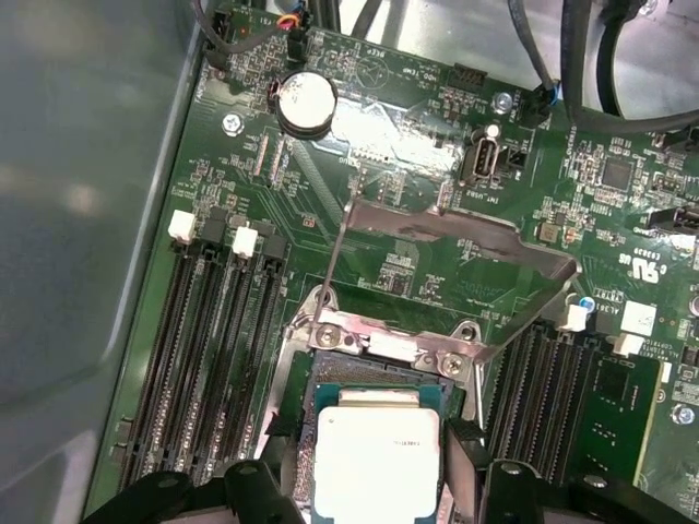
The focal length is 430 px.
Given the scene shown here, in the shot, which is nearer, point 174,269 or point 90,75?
point 90,75

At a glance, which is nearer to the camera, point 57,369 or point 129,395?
point 57,369

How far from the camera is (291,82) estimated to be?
15.2cm

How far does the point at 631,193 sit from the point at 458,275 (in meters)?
0.078

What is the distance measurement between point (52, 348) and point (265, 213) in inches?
3.04

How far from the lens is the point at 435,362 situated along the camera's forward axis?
0.503 ft

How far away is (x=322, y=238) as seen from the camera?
15.9 centimetres

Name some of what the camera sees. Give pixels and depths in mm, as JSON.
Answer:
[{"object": "load plate", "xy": [471, 235], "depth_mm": 164}, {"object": "cpu", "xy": [377, 463], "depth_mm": 145}]

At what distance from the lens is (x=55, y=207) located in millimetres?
98

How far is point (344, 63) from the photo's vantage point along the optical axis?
16.0 cm

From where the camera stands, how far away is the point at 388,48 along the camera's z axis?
6.37 inches

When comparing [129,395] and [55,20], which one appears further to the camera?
[129,395]

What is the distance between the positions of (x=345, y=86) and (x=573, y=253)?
0.355ft

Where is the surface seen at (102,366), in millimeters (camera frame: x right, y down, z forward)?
(-81, 32, 142)

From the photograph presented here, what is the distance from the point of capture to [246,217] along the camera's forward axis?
0.156m

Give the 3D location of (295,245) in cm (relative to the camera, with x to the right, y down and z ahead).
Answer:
(-1.9, -0.8, 15.8)

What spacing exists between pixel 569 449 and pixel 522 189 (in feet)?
0.327

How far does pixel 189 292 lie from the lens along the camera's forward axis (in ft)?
0.498
